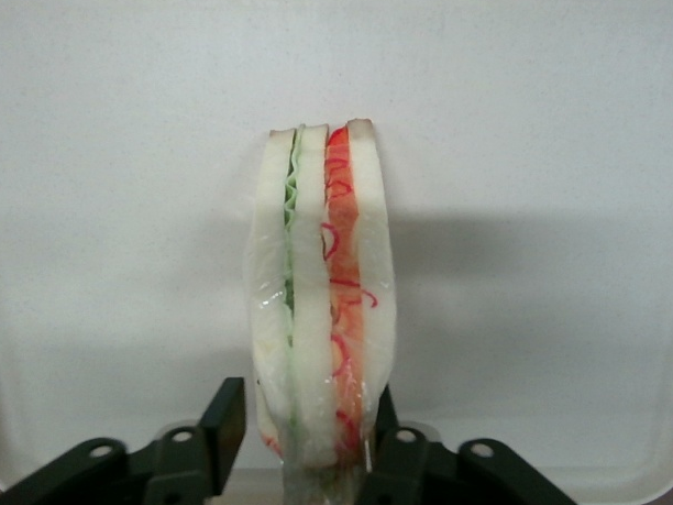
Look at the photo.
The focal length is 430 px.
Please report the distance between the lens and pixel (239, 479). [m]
around 0.24 metres
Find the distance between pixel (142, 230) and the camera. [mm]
around 205 millimetres
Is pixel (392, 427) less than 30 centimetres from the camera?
yes
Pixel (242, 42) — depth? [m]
around 0.18 metres
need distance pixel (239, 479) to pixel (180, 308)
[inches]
around 4 inches
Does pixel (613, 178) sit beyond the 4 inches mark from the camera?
yes
